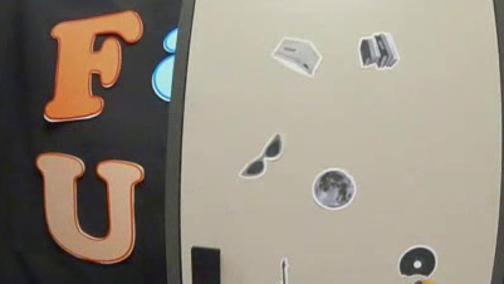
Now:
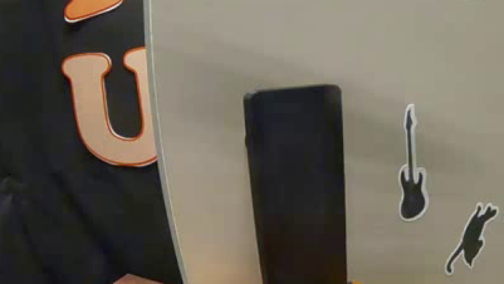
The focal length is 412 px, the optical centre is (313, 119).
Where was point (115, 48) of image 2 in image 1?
[89, 156]
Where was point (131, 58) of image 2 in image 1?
[104, 169]
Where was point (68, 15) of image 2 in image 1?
[48, 114]
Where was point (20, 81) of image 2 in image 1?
out of view
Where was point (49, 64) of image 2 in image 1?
[22, 151]
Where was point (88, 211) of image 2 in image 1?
out of view
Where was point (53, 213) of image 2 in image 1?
out of view
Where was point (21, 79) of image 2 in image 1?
out of view
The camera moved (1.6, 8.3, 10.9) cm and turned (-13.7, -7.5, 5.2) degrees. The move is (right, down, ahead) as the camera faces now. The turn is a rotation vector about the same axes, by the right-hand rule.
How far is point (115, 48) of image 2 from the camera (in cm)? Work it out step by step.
Match in image 1: (89, 156)
Lens distortion: too large to triangulate
Depth by eye ≈ 76.7 cm
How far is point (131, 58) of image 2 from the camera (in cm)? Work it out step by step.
Match in image 1: (104, 169)
Lens distortion: too large to triangulate
Depth by eye ≈ 76.7 cm
